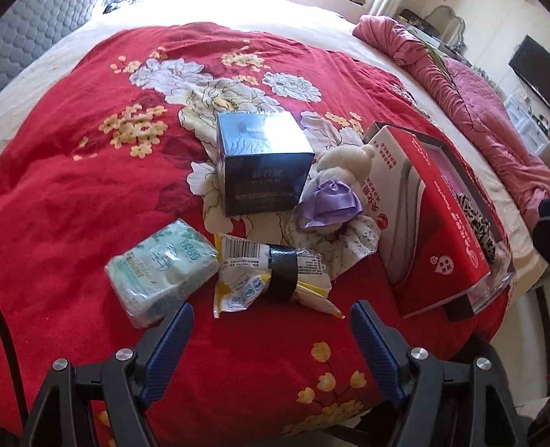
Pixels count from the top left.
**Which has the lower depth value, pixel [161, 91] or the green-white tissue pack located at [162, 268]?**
the green-white tissue pack located at [162, 268]

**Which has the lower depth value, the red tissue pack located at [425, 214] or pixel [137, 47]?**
the red tissue pack located at [425, 214]

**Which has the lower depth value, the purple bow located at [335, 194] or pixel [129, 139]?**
the purple bow located at [335, 194]

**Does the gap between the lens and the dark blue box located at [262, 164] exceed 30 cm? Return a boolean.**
false

